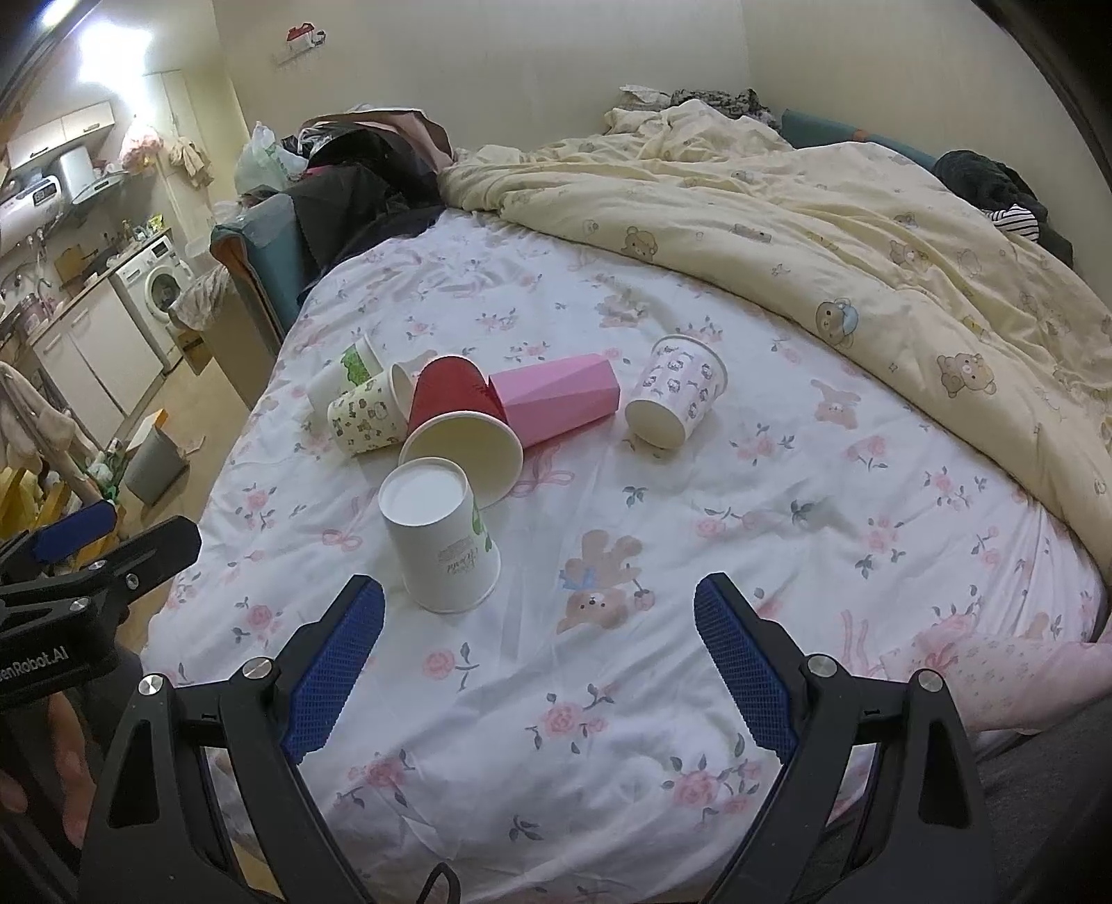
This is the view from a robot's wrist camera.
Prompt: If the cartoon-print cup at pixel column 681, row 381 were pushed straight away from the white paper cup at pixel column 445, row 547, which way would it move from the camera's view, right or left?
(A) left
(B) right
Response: (B)

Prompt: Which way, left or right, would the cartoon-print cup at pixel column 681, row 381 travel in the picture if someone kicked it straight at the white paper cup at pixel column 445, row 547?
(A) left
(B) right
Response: (A)

